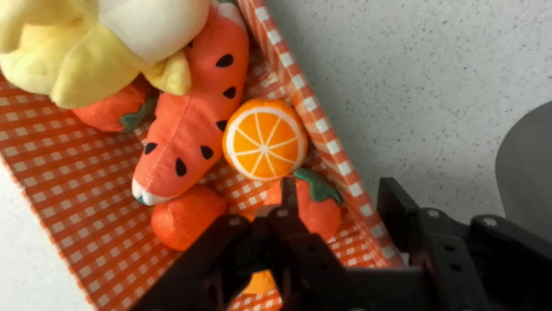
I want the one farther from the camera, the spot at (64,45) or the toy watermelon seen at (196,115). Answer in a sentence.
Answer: Between the toy watermelon seen at (196,115) and the spot at (64,45), the one that lies farther from the camera is the toy watermelon seen at (196,115).
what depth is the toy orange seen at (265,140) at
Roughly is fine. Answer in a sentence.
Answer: By my estimate, the toy orange seen at (265,140) is 8 inches from the camera.
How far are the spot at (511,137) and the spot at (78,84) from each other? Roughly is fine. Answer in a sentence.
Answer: The straight-line distance between the spot at (511,137) and the spot at (78,84) is 10 inches.
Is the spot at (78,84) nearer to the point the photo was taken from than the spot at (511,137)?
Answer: Yes.
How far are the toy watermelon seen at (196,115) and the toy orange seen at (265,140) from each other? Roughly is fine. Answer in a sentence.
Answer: The distance from the toy watermelon seen at (196,115) to the toy orange seen at (265,140) is 2 inches.
